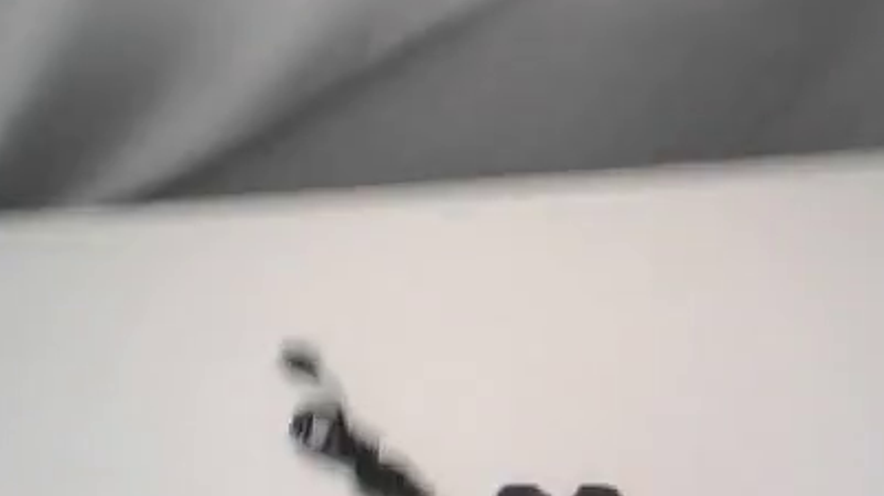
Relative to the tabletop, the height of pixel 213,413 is 0.0 inches.
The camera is 16.0 inches above the tabletop.
